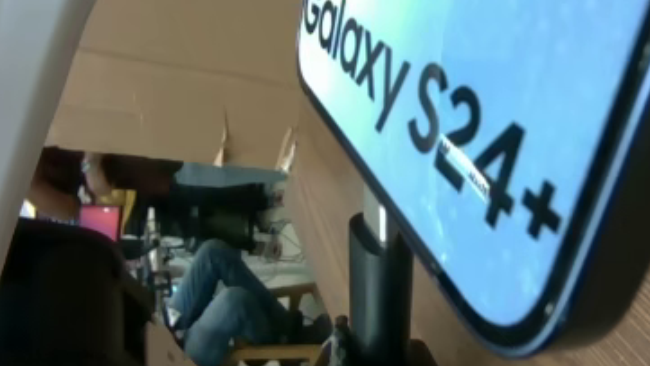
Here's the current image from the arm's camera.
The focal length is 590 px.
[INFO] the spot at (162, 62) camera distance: 84.7 cm.
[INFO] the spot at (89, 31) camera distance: 81.2 cm.
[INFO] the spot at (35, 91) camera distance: 28.5 cm.
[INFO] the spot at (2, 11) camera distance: 26.1 cm.
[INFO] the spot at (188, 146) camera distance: 91.6 cm.
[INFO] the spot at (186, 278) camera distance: 208.6 cm.
